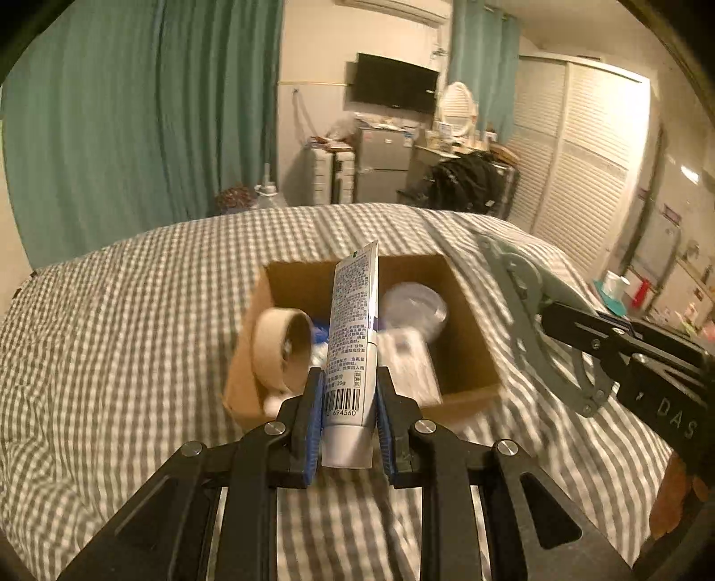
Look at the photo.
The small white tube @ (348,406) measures 2.0cm across.
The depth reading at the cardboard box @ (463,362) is 24.8cm.
